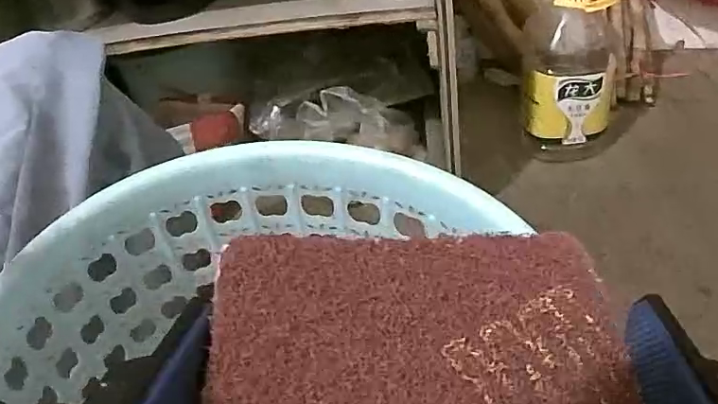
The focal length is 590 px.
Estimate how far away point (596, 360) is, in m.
0.108
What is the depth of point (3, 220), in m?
0.269
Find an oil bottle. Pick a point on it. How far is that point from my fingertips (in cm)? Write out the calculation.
Where the fingertips would meet: pixel (423, 313), depth ≈ 12.9 cm
Oil bottle: pixel (564, 80), depth ≈ 93.1 cm
Ahead = object depth − fingertip depth = 93.1 − 12.9 = 80.2 cm
Right of the fingertips ≈ 23.6 cm
Down from the fingertips ≈ -15.3 cm
Distance = √(ahead² + right² + down²) = √(80.2² + 23.6² + (-15.3)²) = 85.0 cm
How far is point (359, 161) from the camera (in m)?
0.263
